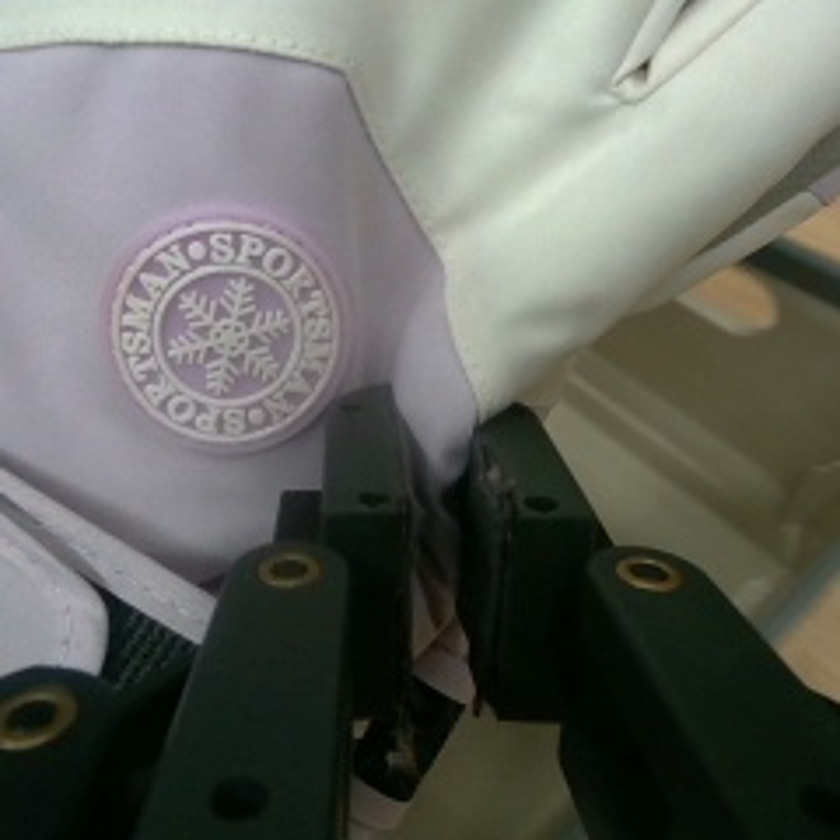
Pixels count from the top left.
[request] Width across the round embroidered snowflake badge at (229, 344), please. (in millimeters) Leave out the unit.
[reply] 28
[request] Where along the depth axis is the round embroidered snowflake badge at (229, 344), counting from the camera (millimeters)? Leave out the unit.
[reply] 94
